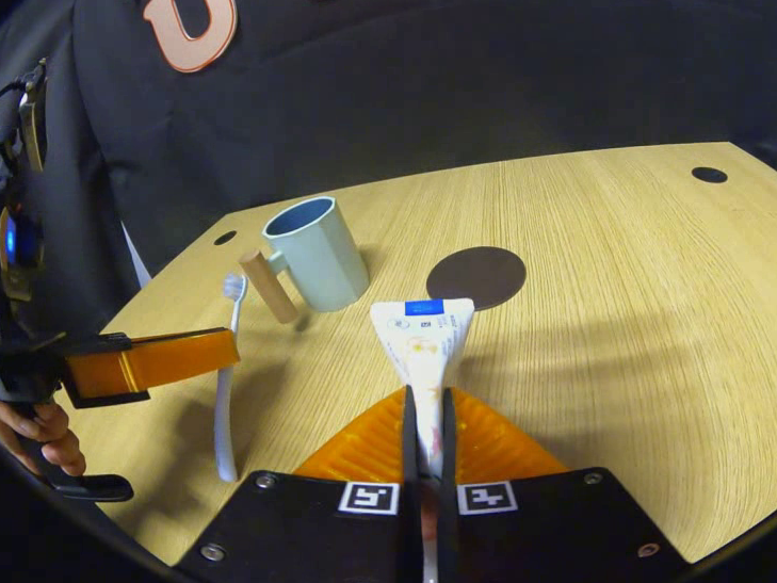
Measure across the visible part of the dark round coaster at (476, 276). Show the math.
True size: about 8.7 cm
Edges: (427, 278), (524, 278)
Apparent size = 524 - 427 = 97 px
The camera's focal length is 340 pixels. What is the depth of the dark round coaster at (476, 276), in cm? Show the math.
Depth = focal length * true size / apparent size = 340 * 8.7 / 97 = 30.5 cm
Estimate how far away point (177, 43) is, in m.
0.386
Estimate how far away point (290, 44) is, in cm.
39.6
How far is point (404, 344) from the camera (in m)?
0.141
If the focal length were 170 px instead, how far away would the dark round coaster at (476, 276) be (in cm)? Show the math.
Depth = focal length * true size / apparent size = 170 * 8.7 / 97 = 15.2 cm
